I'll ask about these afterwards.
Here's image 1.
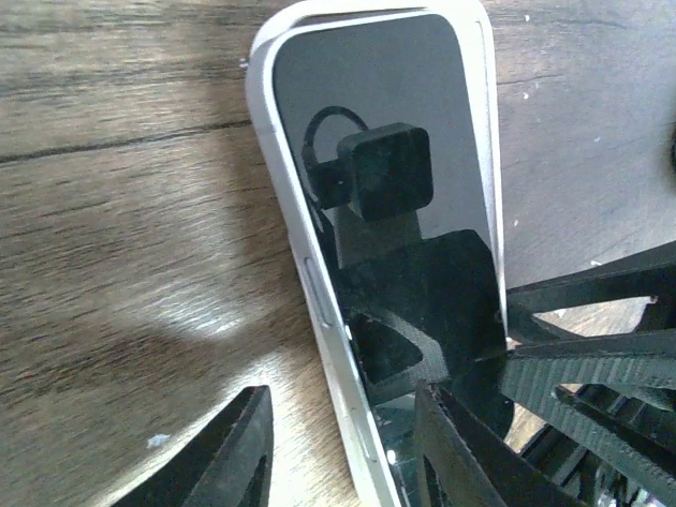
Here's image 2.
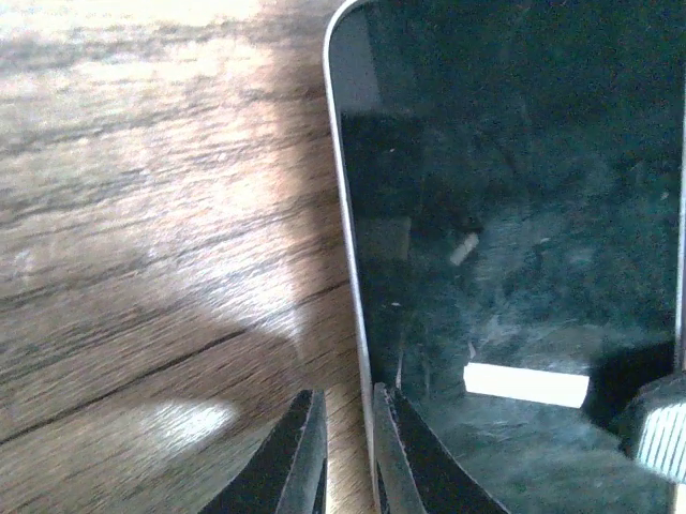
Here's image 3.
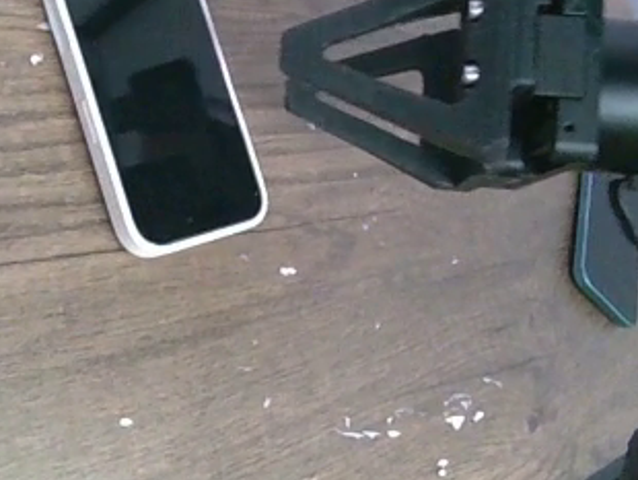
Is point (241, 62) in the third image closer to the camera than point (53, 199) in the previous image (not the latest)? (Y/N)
N.
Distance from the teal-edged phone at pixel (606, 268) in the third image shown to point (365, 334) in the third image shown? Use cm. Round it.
24cm.
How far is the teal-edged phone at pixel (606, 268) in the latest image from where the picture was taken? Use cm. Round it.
56cm.
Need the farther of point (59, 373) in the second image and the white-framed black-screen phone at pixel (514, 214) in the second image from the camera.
The white-framed black-screen phone at pixel (514, 214) in the second image.
